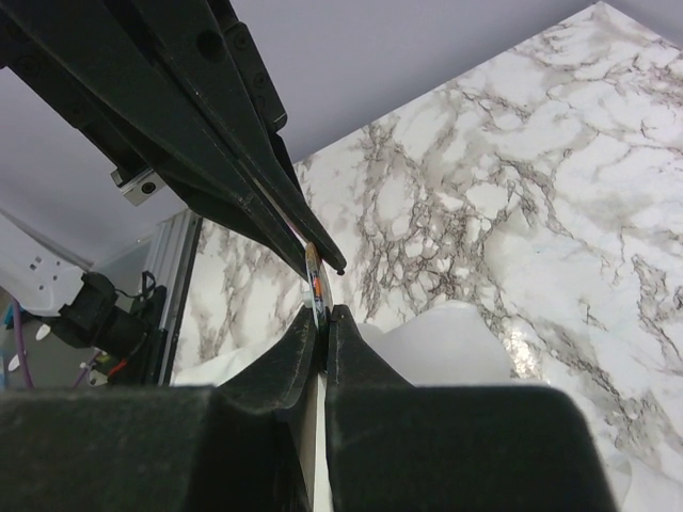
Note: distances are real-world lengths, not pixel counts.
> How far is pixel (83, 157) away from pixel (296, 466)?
81.0 cm
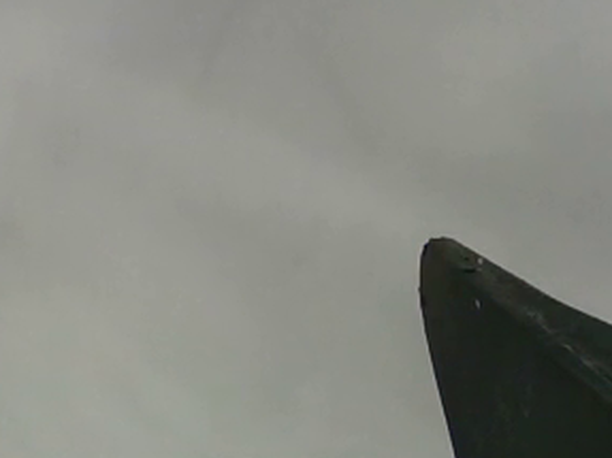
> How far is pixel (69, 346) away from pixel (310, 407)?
11.9 cm
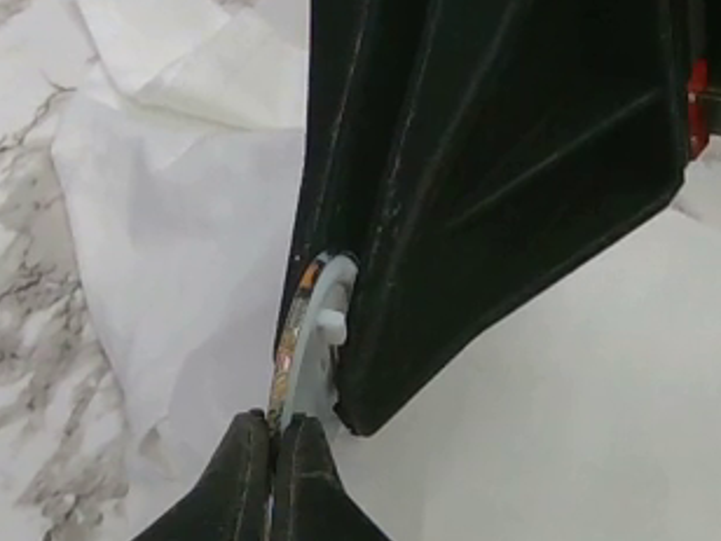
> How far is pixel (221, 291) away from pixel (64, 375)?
8.4 cm
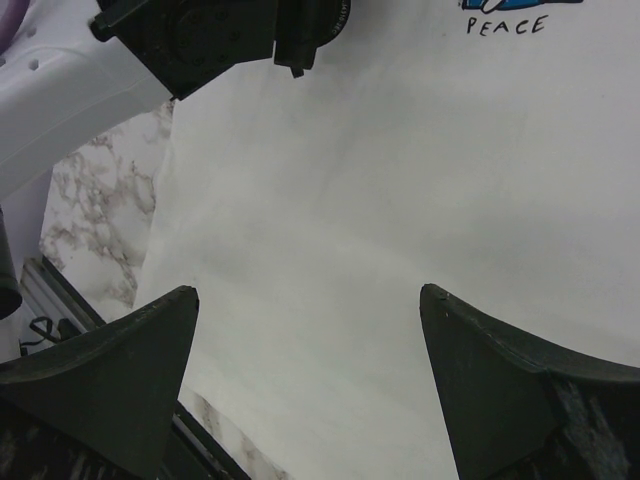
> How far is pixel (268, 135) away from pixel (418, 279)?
19.3 cm
